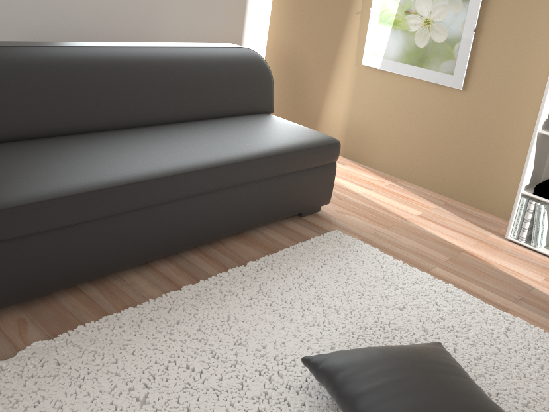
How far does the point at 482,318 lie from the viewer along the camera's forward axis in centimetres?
255

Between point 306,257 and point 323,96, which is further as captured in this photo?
point 323,96

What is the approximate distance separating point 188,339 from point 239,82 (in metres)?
1.75

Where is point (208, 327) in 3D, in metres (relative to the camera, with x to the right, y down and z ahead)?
(-0.25, 0.45, 2.23)

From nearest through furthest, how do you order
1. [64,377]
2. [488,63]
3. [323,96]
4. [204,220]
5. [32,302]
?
[64,377] < [32,302] < [204,220] < [488,63] < [323,96]

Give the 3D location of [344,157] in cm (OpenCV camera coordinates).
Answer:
(55, -38, 456)

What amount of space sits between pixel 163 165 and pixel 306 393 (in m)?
1.10

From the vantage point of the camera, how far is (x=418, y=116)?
159 inches

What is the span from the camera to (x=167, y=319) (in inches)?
88.5

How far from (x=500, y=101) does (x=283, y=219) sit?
63.1 inches

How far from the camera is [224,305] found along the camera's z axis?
2.40 metres

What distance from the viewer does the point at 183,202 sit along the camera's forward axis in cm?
259

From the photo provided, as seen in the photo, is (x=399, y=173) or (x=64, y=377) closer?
(x=64, y=377)

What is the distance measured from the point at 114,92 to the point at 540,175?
2.52 metres

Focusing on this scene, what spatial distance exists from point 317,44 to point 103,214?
2789mm

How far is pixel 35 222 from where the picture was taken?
2063 millimetres

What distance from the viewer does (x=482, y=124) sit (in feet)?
12.3

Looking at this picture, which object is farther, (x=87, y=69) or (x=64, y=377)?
(x=87, y=69)

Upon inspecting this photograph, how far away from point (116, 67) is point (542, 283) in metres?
2.42

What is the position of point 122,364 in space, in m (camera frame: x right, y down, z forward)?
(-0.50, 0.51, 1.98)

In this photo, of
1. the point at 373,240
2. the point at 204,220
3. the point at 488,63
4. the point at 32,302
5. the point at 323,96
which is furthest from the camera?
the point at 323,96

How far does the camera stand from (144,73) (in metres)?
2.96

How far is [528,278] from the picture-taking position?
3043mm
